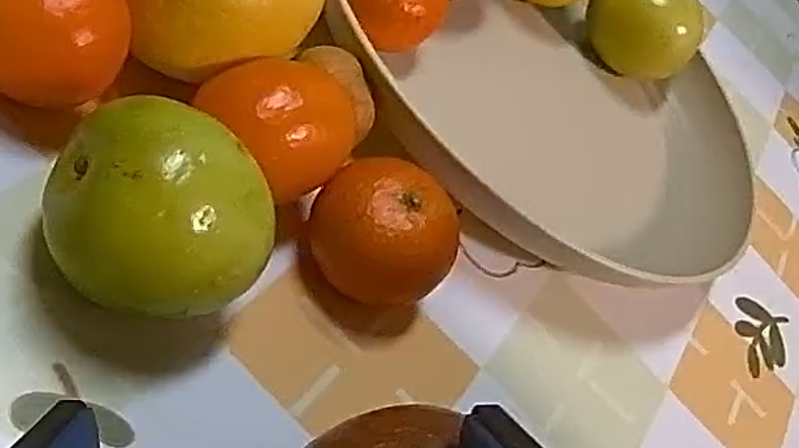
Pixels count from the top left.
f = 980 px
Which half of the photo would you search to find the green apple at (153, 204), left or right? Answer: Left
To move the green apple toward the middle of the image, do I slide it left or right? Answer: Right
